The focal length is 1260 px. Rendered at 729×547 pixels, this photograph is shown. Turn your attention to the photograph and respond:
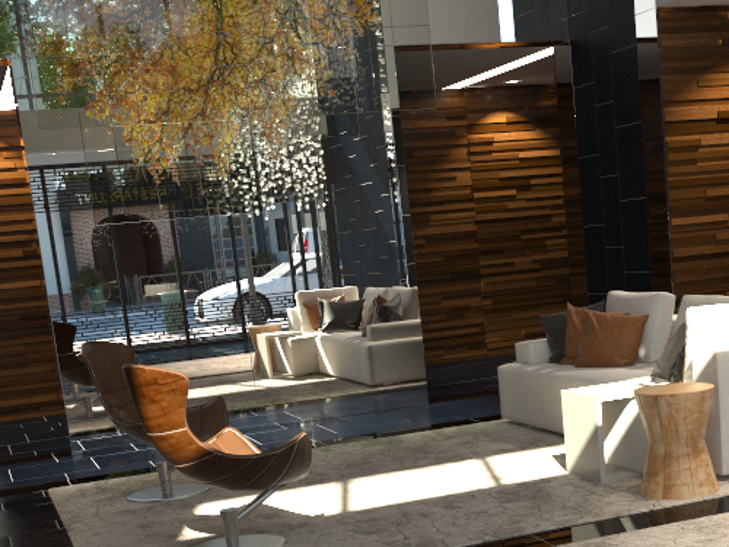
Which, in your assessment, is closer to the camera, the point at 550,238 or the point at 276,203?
the point at 276,203

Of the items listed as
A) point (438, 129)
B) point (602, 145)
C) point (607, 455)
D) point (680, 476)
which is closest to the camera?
point (680, 476)

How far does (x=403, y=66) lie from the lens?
30.2 feet

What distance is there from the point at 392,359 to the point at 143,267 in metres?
2.05

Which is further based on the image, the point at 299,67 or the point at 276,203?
the point at 276,203

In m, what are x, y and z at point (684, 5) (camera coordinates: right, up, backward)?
(2.31, 1.91, -9.32)

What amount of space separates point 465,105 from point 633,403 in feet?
24.4

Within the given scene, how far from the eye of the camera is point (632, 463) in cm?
649

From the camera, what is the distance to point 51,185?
9.38 m

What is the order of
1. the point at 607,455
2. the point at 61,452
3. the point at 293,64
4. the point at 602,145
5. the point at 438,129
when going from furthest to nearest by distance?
the point at 438,129 → the point at 602,145 → the point at 61,452 → the point at 293,64 → the point at 607,455

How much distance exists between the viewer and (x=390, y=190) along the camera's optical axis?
10142mm

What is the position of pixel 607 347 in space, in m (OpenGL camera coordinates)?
(1.54, -0.46, -7.92)

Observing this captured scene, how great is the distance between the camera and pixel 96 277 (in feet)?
31.0

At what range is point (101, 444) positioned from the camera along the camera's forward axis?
9452mm

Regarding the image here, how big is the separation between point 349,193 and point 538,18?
2.15 metres

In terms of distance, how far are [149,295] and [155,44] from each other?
1.87 meters

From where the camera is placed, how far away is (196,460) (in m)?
5.55

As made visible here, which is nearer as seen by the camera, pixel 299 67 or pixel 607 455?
pixel 607 455

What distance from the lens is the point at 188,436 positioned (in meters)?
5.51

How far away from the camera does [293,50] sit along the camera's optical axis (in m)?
8.97

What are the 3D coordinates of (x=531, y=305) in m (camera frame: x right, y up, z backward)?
(1.81, -0.35, -13.70)

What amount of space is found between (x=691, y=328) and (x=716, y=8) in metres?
3.86

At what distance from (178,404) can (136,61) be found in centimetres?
375
